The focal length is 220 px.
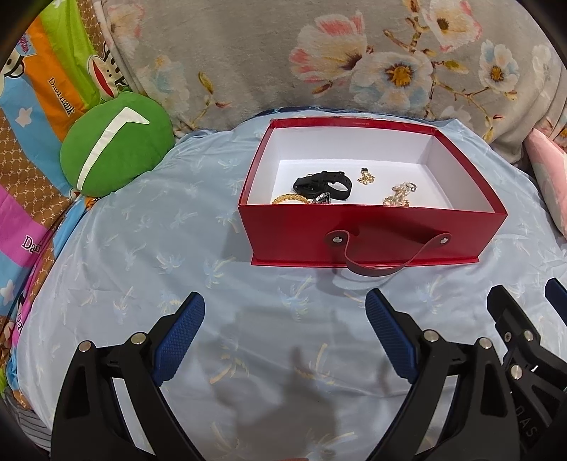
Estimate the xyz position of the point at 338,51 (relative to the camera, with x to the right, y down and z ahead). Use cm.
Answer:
(12.1, -39.2, 34.8)

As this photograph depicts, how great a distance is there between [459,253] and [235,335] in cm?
29.4

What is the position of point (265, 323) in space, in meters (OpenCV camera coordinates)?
(-0.018, 0.097, 0.213)

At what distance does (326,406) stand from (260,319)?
4.52 inches

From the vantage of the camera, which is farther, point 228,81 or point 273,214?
point 228,81

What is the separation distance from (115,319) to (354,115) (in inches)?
23.90

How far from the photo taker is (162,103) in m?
0.495

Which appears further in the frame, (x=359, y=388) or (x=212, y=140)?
(x=212, y=140)

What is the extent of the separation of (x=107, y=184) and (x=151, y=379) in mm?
607

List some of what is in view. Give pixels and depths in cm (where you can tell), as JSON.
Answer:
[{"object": "black watch", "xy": [324, 184], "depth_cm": 32.9}, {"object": "red box", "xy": [284, 227], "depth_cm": 21.6}, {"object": "green round cushion", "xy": [113, 145], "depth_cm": 41.9}, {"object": "gold bangle", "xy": [288, 198]}, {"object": "colourful cartoon sheet", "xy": [28, 106]}, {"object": "ring", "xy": [400, 193]}]

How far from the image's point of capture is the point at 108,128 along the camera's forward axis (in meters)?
0.400

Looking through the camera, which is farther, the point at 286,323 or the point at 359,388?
the point at 286,323

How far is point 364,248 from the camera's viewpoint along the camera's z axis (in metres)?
0.225

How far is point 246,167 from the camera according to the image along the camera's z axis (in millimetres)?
427

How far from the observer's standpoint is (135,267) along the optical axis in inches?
10.88

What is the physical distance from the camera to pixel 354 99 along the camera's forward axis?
45.9cm

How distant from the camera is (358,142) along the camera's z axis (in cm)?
37.5

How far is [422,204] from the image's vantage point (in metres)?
0.306
